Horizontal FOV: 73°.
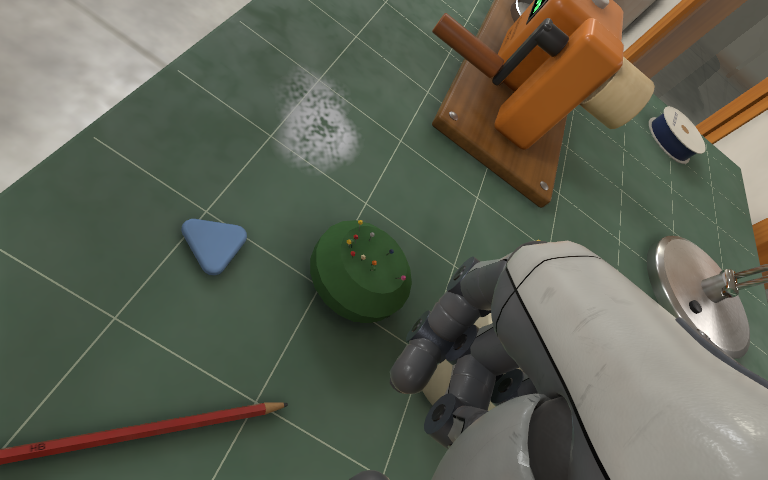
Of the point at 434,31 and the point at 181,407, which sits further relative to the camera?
the point at 434,31

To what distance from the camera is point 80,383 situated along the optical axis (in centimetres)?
29.1

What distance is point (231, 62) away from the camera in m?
0.466

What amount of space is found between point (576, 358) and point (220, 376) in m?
0.281

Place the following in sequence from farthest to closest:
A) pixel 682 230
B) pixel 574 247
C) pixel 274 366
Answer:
1. pixel 682 230
2. pixel 274 366
3. pixel 574 247

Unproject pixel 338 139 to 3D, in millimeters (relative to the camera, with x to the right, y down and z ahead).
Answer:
(-42, -93, 487)

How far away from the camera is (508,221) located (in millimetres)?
556

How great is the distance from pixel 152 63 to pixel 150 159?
1.298 metres

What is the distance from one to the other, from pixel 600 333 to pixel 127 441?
281 millimetres

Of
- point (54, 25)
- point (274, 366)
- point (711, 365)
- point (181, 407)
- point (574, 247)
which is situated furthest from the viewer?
point (54, 25)

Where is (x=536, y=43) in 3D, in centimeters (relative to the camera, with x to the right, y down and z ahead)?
(15.3, -19.7, 52.4)

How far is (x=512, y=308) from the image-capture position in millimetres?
122

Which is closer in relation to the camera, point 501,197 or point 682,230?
point 501,197

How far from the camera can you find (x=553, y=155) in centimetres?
63.3

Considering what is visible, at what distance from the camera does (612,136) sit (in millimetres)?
782

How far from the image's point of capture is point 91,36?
1.436 m

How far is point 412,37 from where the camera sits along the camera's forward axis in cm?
63.6

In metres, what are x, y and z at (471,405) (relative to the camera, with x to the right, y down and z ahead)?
(0.027, 0.052, 0.164)

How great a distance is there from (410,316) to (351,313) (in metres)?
0.071

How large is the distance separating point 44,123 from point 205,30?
61.5cm

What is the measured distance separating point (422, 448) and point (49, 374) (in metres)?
0.242

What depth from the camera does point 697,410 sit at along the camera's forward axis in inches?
2.88

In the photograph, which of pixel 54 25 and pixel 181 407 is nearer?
pixel 181 407
